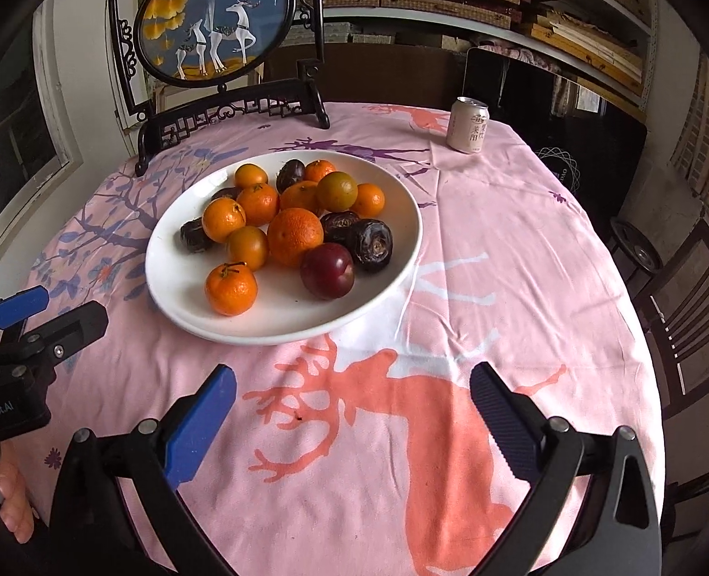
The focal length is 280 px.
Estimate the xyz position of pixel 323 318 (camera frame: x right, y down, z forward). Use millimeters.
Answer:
(-22, 22, 197)

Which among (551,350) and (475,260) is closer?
(551,350)

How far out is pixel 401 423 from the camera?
16.2cm

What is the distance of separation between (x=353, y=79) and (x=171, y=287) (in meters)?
1.122

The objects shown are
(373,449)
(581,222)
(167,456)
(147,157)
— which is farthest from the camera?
(147,157)

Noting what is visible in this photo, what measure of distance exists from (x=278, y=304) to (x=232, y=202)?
0.333ft

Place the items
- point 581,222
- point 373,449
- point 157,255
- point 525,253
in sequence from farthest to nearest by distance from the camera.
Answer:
point 581,222 > point 525,253 > point 157,255 > point 373,449

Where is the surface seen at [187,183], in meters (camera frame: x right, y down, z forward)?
(-0.249, -0.155, 0.345)

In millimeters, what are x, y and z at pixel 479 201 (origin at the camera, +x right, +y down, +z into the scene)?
(152, -105, 307)

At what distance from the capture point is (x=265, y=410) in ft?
0.540

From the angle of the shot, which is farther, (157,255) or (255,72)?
(255,72)

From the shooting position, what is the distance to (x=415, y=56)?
808 millimetres

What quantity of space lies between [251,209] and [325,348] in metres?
0.148

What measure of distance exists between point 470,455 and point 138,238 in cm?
40.1

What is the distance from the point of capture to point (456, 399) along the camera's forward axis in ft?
0.555

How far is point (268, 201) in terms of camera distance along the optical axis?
0.248 m

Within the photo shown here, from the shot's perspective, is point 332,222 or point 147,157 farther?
point 147,157

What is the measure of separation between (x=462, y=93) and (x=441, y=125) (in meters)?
0.605

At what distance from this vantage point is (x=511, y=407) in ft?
0.245

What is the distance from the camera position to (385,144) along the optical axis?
15.97 inches

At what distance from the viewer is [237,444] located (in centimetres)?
15.0

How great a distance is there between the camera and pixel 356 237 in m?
0.211

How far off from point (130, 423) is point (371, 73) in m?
1.242
